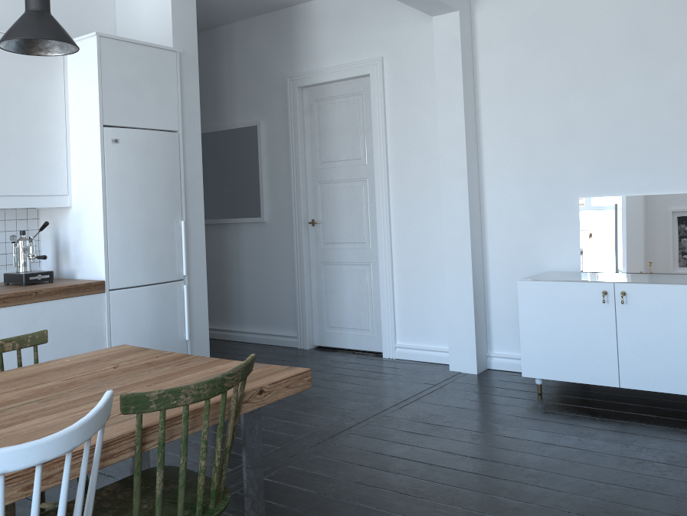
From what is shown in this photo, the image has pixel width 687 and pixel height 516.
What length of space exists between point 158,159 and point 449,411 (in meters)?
2.41

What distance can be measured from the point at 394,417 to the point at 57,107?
2.79 metres

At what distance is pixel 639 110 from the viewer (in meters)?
4.30

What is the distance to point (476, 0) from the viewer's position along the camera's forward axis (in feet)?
16.1

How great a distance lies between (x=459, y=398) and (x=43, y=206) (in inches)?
112

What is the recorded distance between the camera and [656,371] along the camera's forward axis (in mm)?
3886

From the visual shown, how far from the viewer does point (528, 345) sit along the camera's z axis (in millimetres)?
4330

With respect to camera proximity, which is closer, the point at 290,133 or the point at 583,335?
the point at 583,335

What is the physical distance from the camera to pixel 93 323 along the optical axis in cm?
405

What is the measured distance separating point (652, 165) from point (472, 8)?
176cm

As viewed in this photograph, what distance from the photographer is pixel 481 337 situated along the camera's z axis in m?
5.03

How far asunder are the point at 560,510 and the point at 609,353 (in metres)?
1.49

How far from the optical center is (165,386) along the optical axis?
7.12ft

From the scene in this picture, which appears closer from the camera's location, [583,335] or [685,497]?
[685,497]

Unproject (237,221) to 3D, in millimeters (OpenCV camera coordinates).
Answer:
(-1020, -359, 6536)

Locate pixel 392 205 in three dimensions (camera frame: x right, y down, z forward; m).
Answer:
(0.40, -0.43, 5.50)

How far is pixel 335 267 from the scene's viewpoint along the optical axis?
19.6 ft

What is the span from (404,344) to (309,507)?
8.89ft

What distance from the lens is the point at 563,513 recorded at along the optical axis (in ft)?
9.07

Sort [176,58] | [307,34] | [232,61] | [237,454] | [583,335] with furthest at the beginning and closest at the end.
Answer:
[232,61] → [307,34] → [176,58] → [583,335] → [237,454]

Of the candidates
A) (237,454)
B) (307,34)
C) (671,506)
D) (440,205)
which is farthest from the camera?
(307,34)

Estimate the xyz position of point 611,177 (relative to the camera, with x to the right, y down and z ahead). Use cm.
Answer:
(180, -54, 445)

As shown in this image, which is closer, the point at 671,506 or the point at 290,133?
the point at 671,506
